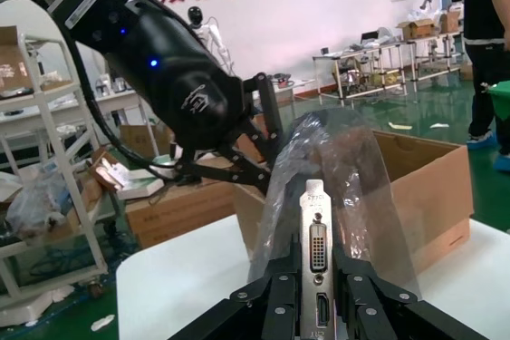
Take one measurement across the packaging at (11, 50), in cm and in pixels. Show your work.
True span ≈ 27.8 cm
Opposite edges: (8, 26), (16, 88)
Span in the image = sqrt((16 - 8)^2 + (88 - 26)^2) = 63 px
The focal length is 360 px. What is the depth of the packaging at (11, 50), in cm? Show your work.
Distance from the camera = focal length * true span / span in the image = 360 * 27.8 / 63 = 158.9 cm
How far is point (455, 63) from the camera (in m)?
5.269
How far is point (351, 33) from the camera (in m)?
5.988
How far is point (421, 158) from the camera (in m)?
0.628
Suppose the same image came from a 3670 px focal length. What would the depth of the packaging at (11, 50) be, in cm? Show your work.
Distance from the camera = focal length * true span / span in the image = 3670 * 27.8 / 63 = 1619.5 cm
